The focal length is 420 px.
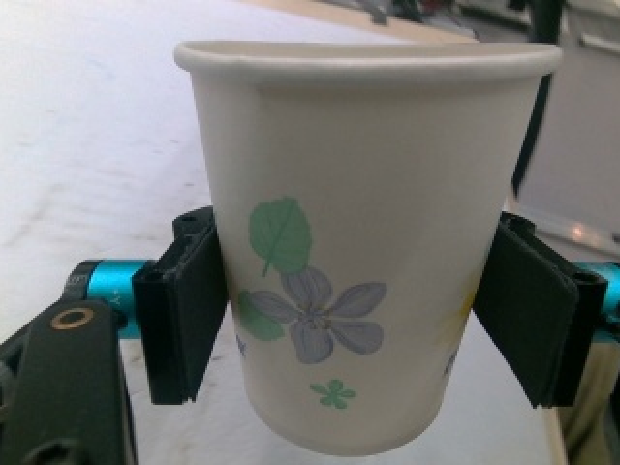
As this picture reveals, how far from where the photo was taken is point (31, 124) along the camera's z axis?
0.270m

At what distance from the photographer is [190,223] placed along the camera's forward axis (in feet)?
0.303

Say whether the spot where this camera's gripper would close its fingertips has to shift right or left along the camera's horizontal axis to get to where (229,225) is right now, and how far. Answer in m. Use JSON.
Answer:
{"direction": "left", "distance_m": 0.025}

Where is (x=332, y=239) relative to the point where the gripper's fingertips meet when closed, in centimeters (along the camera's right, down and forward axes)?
(-0.6, -0.6, -4.4)

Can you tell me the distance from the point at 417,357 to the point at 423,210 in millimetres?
33

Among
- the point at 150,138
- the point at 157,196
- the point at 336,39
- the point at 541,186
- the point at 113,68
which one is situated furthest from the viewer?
the point at 541,186

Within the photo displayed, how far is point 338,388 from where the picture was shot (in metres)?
0.085

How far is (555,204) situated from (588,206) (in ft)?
0.363

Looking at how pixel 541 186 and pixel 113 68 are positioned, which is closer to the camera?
pixel 113 68

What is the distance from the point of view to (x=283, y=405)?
92 mm

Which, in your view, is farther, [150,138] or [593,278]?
[150,138]

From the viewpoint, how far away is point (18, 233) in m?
0.211

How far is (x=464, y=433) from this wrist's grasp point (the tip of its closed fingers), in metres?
0.111

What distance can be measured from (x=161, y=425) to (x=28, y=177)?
0.550 feet

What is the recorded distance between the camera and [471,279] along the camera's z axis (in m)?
0.082

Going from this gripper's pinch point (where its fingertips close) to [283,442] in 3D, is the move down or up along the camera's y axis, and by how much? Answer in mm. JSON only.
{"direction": "down", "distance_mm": 74}

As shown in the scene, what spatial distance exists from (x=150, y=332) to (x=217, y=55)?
4.7 cm

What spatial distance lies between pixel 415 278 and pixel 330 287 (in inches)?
0.59

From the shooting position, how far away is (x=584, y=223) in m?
1.221

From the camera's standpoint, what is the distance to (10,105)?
28.1 cm

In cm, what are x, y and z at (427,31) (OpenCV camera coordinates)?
(14.2, -24.2, 50.6)

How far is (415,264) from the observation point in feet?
0.236

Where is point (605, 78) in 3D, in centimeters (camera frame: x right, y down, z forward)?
(147.2, -76.7, 207.6)

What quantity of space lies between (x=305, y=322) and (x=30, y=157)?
245 millimetres

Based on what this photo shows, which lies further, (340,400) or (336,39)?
(336,39)

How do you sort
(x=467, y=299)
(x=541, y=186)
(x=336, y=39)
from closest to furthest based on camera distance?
(x=467, y=299)
(x=336, y=39)
(x=541, y=186)

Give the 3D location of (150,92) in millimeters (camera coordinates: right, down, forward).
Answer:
(-120, -106, 315)
